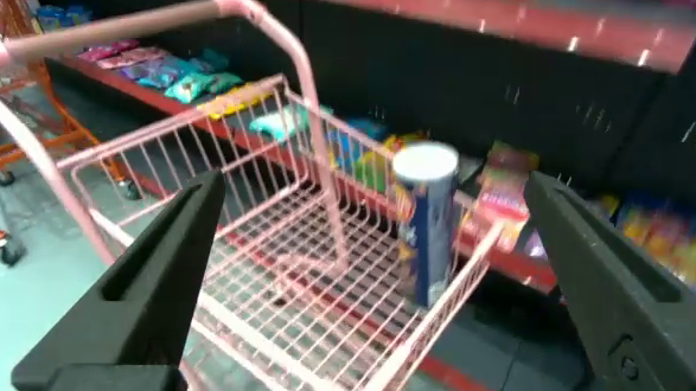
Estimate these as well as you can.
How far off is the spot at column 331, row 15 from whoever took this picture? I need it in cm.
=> 102.0 cm.
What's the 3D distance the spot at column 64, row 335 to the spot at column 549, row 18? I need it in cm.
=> 59.7 cm.
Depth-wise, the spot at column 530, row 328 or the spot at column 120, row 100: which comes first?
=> The spot at column 530, row 328.
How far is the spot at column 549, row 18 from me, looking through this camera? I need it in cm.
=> 50.4 cm.
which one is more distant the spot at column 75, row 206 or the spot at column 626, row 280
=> The spot at column 75, row 206.
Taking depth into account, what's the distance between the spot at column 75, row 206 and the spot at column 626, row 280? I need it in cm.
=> 50.8 cm.
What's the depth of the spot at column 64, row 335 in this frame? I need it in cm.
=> 7.3 cm.
